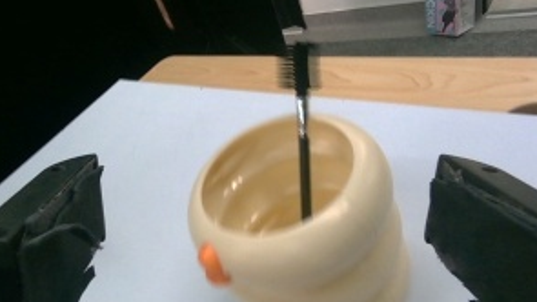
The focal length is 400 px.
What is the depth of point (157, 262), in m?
0.318
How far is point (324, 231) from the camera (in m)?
0.160
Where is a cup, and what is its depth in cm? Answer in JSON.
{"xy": [303, 231], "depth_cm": 16.0}
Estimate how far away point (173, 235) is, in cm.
33.3
